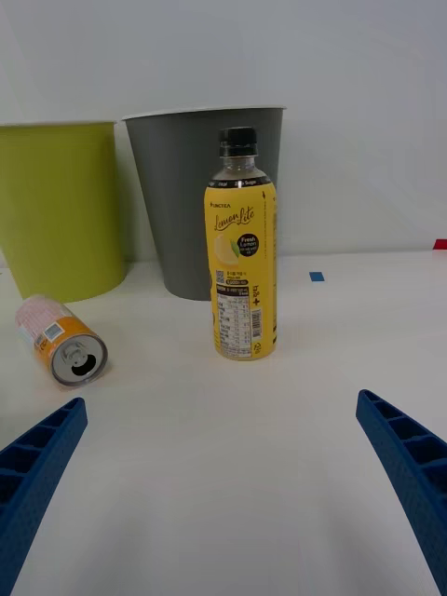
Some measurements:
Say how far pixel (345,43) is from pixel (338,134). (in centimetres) 11.8
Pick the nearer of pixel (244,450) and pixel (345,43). pixel (244,450)
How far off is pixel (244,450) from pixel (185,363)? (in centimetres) 12.3
